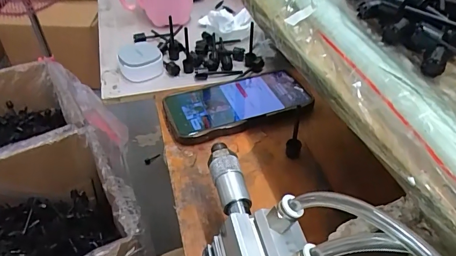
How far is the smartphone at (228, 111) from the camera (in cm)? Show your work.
Edges: (167, 123), (306, 90)
True size parallel to the image plane: about 16.6 cm
Size in pixels = sqrt((306 - 167)^2 + (123 - 90)^2) = 143 px
Focal length: about 370 px
Distance = focal length * true size / size in pixels = 370 * 16.6 / 143 = 43.0 cm
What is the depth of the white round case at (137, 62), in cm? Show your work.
Edges: (118, 61), (163, 61)
True size parallel to the image plane: about 6.0 cm
Size in pixels = 163 - 118 = 45 px
Distance = focal length * true size / size in pixels = 370 * 6.0 / 45 = 49.3 cm
